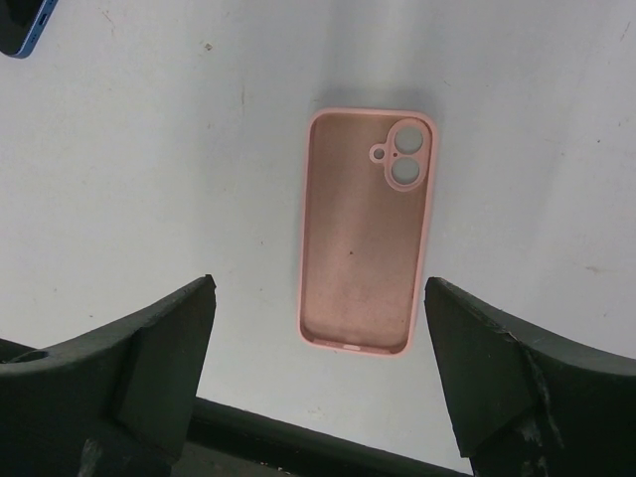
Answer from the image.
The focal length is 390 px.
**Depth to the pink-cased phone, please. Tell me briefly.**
It's roughly 23.7 centimetres from the lens.

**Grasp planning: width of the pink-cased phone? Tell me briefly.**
Somewhere near 7.7 centimetres.

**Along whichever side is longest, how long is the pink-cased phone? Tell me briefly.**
It's about 15.5 centimetres long.

